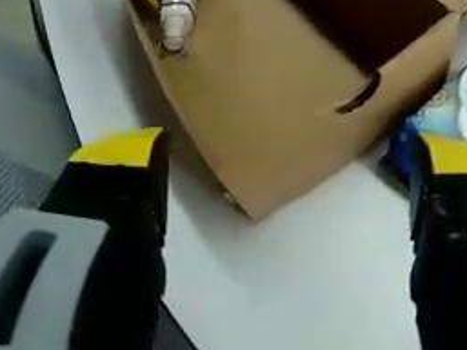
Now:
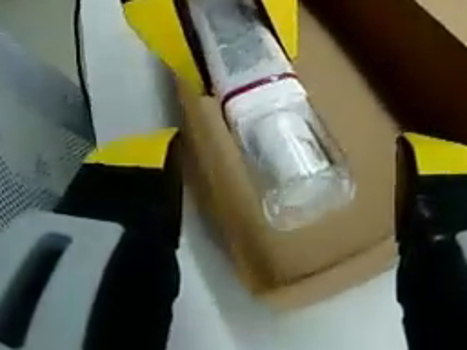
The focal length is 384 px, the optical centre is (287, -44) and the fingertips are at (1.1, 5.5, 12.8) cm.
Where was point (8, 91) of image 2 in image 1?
out of view
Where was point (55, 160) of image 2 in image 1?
[31, 134]
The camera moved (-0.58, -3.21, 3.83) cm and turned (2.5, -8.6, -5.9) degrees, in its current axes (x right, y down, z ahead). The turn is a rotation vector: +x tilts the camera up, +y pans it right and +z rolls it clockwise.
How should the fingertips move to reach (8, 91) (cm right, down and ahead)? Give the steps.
In image 1: out of view, so can't triangulate
Depth by eye: about 22.4 cm
Right of the camera: about -21.5 cm
Down from the camera: about 10.4 cm
From the fingertips = (right, down, depth) - fingertips = (-21.5, 10.4, 22.4) - (1.1, 5.5, 12.8) = (-22.6, 4.9, 9.6) cm
If I closed now, would that point be between the fingertips? no
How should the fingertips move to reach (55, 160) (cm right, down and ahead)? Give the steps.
In image 1: (31, 134)
Lens distortion: too large to triangulate
Depth by eye: about 21.8 cm
Right of the camera: about -17.3 cm
Down from the camera: about 15.2 cm
From the fingertips = (right, down, depth) - fingertips = (-17.3, 15.2, 21.8) - (1.1, 5.5, 12.8) = (-18.4, 9.7, 9.0) cm
If I closed now, would that point be between the fingertips? no
